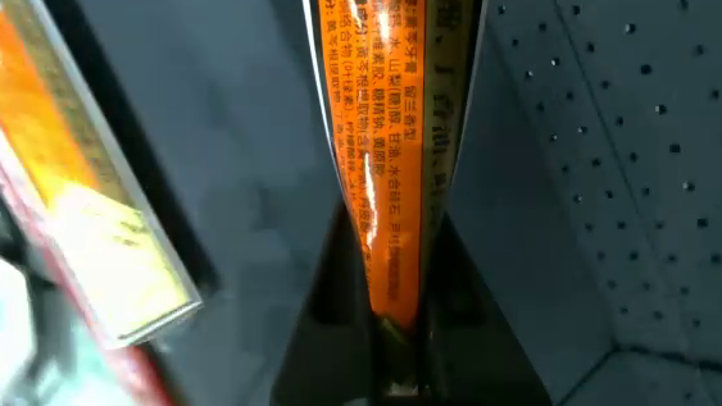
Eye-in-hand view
please estimate depth for the point at (181, 405)
Give it in cm. -> 19.9
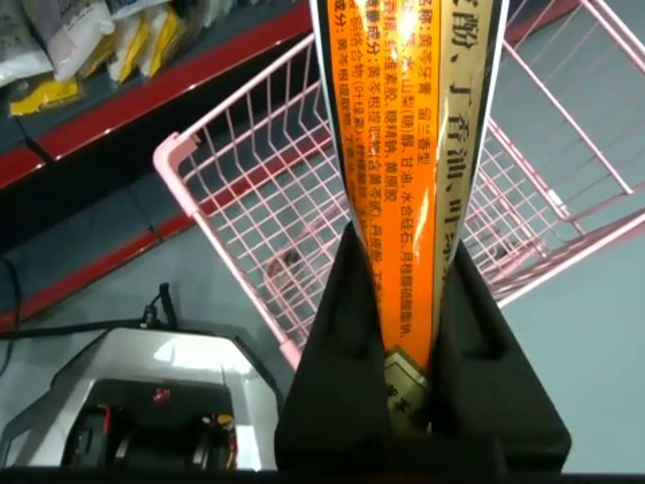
please estimate depth for the point at (54, 436)
Give it in cm. -> 86.2
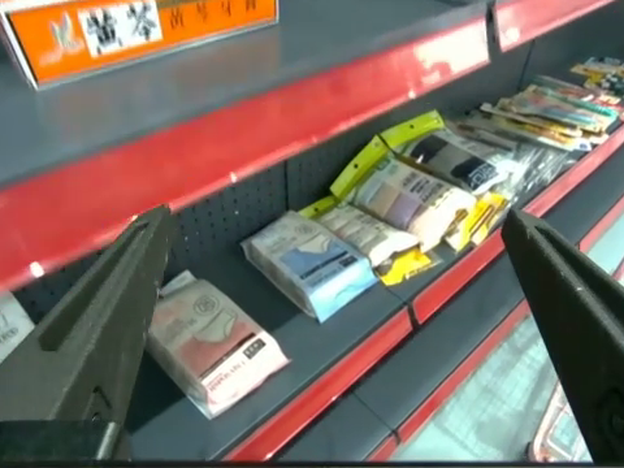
please estimate depth for the point at (339, 33)
Give it in cm. -> 31.1
